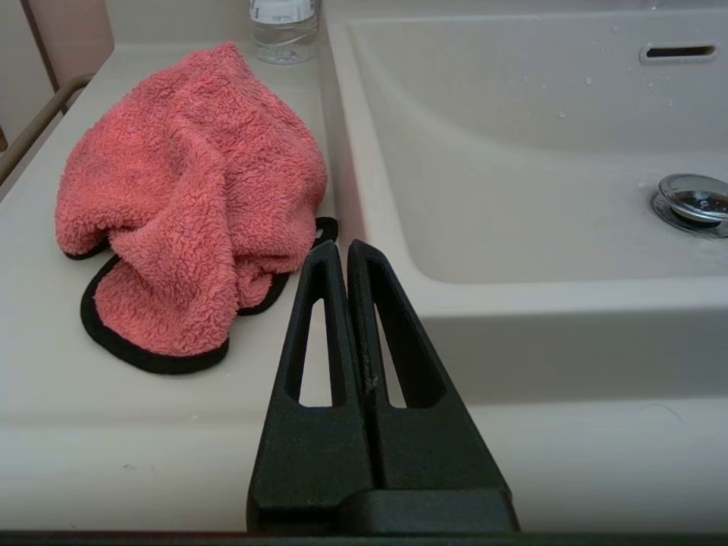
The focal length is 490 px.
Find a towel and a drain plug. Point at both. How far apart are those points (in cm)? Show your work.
Towel: at (192, 184), depth ≈ 21.1 cm
Drain plug: at (701, 205), depth ≈ 39.5 cm
Gap across the image ≈ 37.3 cm
Depth gap = 39.5 - 21.1 = 18.4 cm
Total distance = √(gap across the image² + depth gap²) = √(37.3² + 18.4²) = 41.6 cm
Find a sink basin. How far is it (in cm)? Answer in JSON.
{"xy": [513, 118], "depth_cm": 45.9}
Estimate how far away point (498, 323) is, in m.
0.170
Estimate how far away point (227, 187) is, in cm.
23.0
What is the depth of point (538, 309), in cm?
16.8
